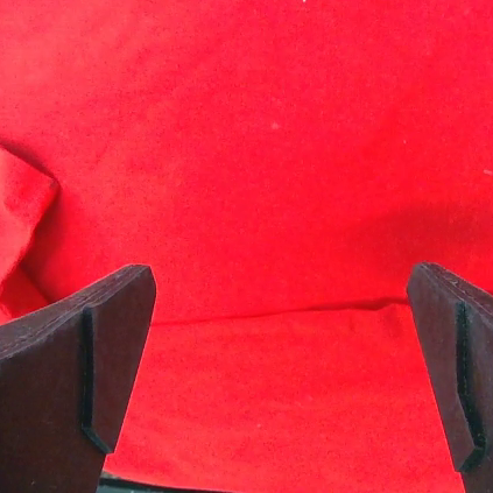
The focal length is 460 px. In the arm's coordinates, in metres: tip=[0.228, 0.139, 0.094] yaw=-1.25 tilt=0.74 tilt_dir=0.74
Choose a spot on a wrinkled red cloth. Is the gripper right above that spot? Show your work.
Wrinkled red cloth: pixel (279, 120)
Spot straight below the gripper: (341, 224)
Gap right in the image ≈ -0.031 m
Gap up in the image ≈ 0.049 m
Image right, in the arm's axes = (cos(yaw), sin(yaw)) = (cos(-1.25), sin(-1.25)) = (0.315, -0.949)
Image up, in the arm's axes = (-sin(yaw), cos(yaw)) = (0.949, 0.315)
Move = gap right × image right + gap up × image up = -0.031 × (0.315, -0.949) + 0.049 × (0.949, 0.315) = (0.037, 0.045) m
New position = tip + move = (0.228, 0.139) + (0.037, 0.045) = (0.265, 0.184) m
Distance to move = √(0.037² + 0.045²) = 0.058 m
Lined up (within 0.02 m)? 0.058 ≥ 0.02, so no
